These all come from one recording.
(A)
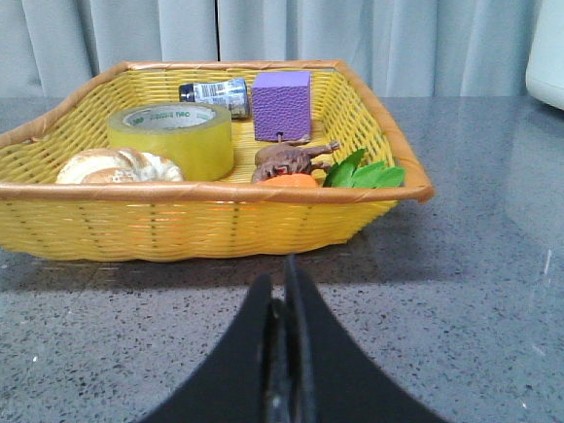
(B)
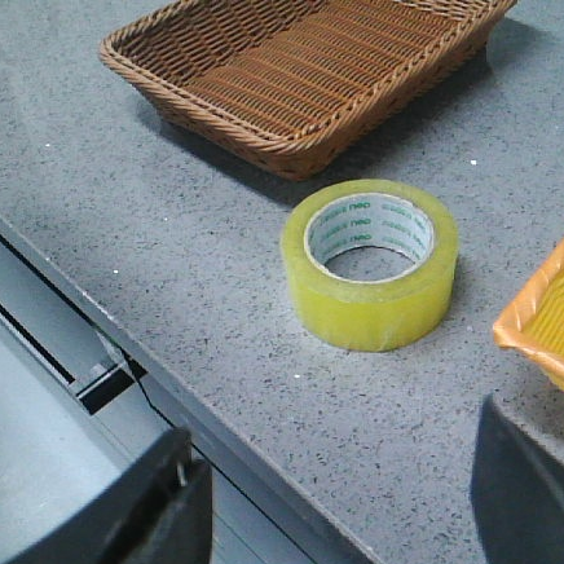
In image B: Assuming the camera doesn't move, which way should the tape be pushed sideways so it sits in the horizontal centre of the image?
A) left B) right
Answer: A
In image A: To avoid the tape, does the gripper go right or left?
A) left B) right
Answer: B
